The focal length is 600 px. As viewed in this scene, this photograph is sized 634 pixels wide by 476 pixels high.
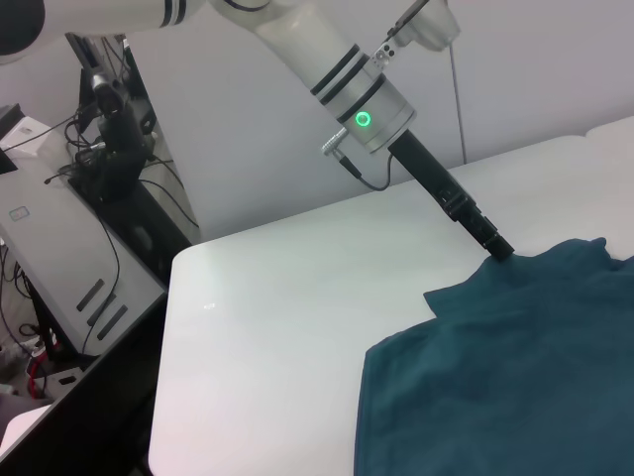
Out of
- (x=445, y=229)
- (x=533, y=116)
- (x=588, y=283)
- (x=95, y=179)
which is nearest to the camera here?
(x=588, y=283)

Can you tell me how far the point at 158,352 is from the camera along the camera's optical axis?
759 millimetres

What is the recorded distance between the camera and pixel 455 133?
2.759ft

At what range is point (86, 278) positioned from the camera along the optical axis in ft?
5.920

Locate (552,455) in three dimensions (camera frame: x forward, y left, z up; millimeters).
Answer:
(416, -157, -148)

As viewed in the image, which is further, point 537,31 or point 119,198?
point 119,198

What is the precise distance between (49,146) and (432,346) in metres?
1.567

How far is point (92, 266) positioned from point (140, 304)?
18.7 centimetres

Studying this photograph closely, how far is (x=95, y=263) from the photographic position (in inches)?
71.01

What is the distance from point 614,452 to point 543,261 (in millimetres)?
233

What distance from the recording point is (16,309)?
2247 millimetres

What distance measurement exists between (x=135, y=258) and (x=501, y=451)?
5.234 feet

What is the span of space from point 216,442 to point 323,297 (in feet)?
0.662

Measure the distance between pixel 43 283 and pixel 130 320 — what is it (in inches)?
10.74

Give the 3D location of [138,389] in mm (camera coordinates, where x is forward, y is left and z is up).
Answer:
(744, 227, -183)

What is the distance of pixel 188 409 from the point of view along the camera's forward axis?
0.551 meters

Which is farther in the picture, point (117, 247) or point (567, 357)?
point (117, 247)

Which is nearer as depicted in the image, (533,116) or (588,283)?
(588,283)

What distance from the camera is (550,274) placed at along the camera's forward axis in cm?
58.4

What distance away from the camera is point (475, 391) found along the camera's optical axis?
1.577 ft

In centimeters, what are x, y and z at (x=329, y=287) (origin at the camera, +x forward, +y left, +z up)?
(66.9, -0.7, -5.2)

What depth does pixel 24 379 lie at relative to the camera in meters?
2.103

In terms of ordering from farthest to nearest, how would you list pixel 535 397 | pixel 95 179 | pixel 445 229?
pixel 95 179 → pixel 445 229 → pixel 535 397
